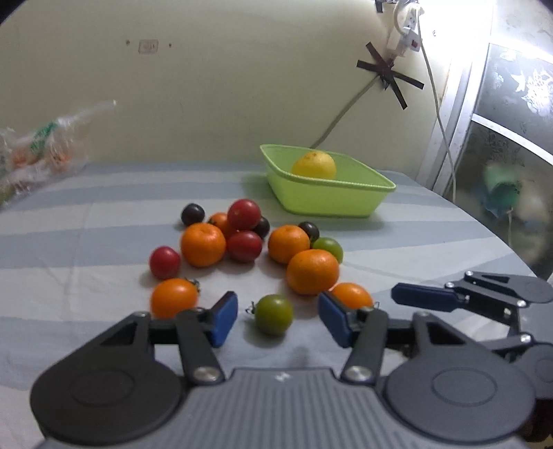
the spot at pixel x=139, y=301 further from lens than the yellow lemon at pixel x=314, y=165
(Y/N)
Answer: N
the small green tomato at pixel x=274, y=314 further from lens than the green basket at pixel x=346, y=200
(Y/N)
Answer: N
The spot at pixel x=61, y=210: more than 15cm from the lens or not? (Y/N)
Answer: Y
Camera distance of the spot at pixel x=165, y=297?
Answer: 15.1cm
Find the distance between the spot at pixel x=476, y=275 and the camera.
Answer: 16.2cm
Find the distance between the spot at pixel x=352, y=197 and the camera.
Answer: 30.5cm
